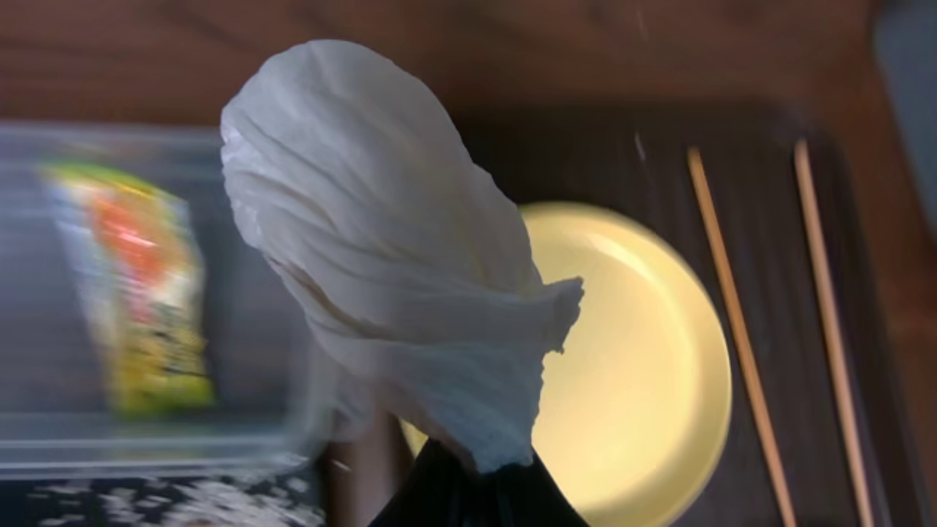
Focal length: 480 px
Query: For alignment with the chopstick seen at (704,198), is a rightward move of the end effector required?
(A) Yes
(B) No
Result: A
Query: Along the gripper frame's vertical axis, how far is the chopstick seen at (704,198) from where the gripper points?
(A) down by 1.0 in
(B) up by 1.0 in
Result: A
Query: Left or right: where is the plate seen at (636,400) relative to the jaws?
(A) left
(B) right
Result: B
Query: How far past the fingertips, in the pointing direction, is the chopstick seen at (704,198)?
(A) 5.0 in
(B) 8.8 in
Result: B
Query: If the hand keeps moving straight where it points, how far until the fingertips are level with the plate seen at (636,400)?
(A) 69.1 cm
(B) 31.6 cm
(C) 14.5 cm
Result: C
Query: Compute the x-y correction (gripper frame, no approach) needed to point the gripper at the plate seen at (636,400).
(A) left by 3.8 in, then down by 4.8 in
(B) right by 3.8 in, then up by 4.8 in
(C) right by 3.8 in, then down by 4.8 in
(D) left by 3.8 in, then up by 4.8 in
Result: C
